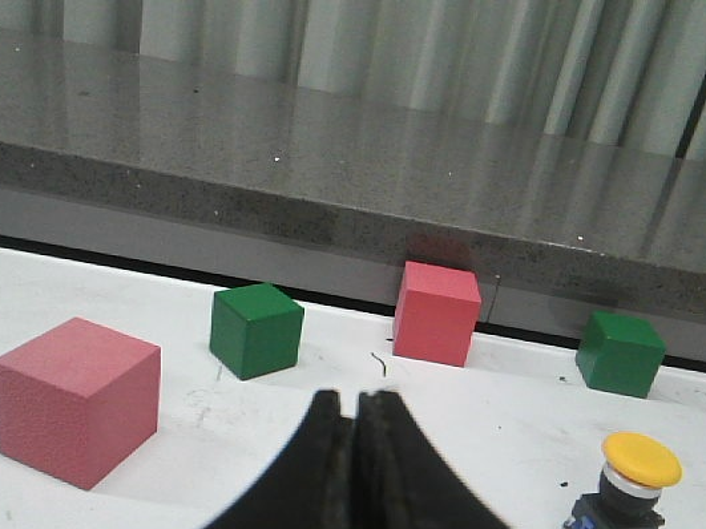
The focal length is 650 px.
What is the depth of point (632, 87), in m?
1.13
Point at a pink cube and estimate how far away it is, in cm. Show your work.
Location: (77, 388)
Edge pixels: (47, 472), (100, 326)
Span in pixels = sqrt((100 - 47)^2 + (472 - 326)^2) = 155 px
Physical span: about 8.3 cm
Depth = focal length * physical span / span in pixels = 650 * 8.3 / 155 = 34.8 cm
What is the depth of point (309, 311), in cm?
57.0
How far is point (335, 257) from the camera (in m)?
0.58
